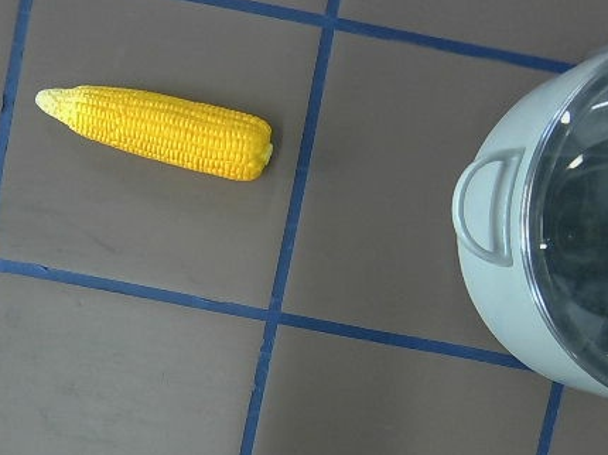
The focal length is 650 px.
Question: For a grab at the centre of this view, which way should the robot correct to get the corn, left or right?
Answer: Left.

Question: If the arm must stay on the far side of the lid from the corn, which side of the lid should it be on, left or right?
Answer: Right.

